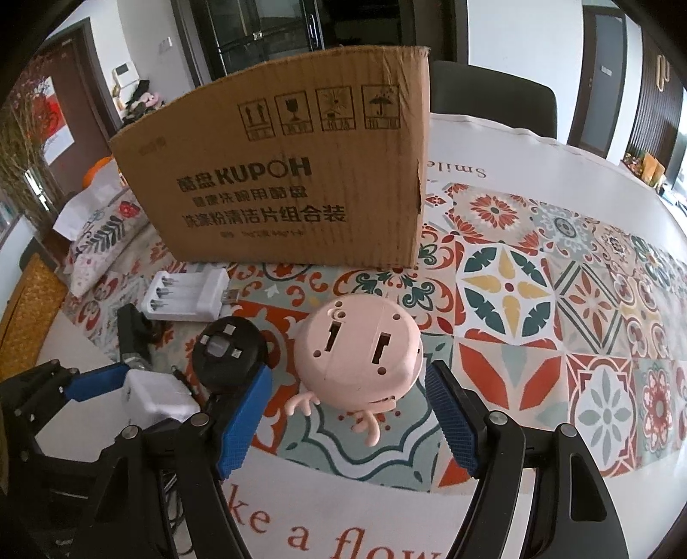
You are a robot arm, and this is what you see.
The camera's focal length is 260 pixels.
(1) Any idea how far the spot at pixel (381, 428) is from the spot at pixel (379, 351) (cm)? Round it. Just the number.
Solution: 5
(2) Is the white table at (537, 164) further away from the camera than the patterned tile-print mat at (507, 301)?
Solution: Yes.
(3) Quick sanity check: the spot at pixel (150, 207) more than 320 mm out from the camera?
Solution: No.
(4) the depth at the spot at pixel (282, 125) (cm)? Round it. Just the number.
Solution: 11
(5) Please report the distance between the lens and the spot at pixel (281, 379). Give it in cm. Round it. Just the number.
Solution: 16
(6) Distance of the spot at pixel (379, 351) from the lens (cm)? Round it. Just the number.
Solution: 13
